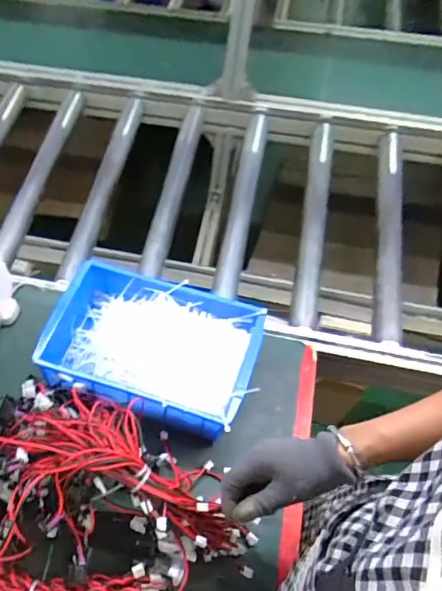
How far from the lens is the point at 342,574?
376 millimetres

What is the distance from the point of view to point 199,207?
2.263 metres

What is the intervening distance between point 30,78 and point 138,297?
2.728ft

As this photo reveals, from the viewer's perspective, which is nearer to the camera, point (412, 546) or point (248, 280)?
point (412, 546)

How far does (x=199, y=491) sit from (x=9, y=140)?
2.019 m

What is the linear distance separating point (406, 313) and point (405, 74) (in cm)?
64.4

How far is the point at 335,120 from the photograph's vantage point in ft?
4.351

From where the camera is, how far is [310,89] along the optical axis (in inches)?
59.58

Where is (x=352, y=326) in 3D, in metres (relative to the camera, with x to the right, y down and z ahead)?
(0.303, 0.097, 1.218)

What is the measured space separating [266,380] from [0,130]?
3.088 feet

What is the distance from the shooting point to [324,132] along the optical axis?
1.342m

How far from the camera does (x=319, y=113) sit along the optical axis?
1.326 m

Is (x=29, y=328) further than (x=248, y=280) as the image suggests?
No

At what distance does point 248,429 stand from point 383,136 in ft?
2.965

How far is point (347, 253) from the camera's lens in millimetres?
1905

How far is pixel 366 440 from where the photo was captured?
470mm

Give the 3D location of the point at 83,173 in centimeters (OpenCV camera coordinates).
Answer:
(-57.7, -45.5, 200.7)

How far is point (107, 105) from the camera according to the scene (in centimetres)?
131.4

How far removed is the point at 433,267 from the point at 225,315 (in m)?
1.583

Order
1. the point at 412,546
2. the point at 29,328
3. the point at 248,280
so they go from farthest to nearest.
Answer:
1. the point at 248,280
2. the point at 29,328
3. the point at 412,546

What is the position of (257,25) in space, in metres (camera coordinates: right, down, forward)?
(0.070, -0.705, 1.588)

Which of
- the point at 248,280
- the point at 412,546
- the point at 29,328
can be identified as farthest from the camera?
the point at 248,280
